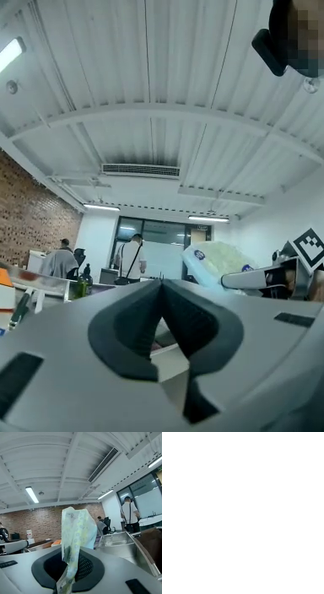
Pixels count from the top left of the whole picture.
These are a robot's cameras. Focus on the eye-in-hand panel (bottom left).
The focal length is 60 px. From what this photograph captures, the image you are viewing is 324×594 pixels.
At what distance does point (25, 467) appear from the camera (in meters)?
1.187

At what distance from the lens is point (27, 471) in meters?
1.362

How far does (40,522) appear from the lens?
10.402ft

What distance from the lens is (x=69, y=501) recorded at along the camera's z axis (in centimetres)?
442.3

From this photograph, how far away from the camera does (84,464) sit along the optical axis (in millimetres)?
2018

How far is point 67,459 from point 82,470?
1.045m

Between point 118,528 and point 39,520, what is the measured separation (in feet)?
20.574

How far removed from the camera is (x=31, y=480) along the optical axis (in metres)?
1.762

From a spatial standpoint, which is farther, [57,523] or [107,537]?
[57,523]

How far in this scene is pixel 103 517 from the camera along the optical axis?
18.793 ft

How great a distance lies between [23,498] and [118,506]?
21.875 ft

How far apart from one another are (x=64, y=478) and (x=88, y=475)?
4.377 ft

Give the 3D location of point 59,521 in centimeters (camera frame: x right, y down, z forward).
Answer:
(-140.7, 59.1, 370.4)

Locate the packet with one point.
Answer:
(76,529)

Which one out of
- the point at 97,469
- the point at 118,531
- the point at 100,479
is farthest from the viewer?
the point at 118,531

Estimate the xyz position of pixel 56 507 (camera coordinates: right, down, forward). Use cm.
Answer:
(-171.4, -41.4, 390.3)

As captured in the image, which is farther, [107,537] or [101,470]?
[101,470]

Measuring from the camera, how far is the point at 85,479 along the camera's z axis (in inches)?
115.58
